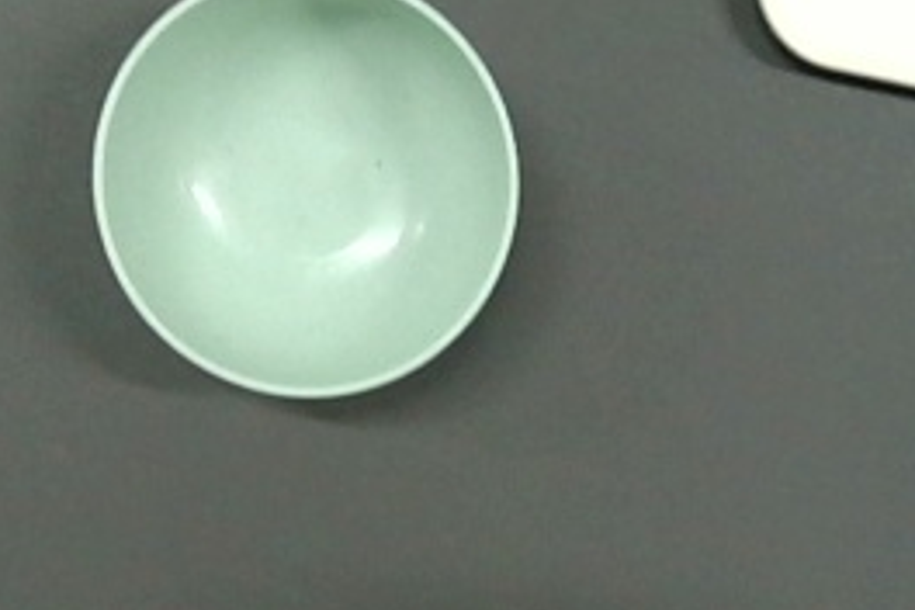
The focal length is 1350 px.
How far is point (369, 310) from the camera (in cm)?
46.5
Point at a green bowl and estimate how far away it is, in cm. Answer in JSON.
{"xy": [303, 154], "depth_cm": 47.0}
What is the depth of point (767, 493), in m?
0.529
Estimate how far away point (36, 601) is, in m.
0.503
